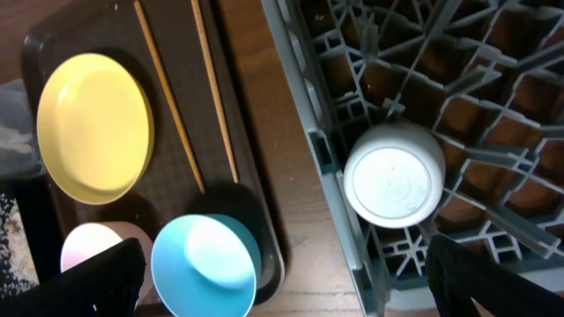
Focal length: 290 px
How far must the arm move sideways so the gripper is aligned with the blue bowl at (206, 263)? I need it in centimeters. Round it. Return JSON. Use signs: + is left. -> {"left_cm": 8}
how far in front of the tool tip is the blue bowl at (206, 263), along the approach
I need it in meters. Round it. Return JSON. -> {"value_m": 0.18}
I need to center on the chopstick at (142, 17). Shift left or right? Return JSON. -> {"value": "left"}
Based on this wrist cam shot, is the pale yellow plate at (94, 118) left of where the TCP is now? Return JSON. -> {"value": true}
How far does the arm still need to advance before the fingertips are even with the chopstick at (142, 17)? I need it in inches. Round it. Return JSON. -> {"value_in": 12}
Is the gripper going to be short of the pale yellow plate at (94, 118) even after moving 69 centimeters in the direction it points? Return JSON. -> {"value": false}
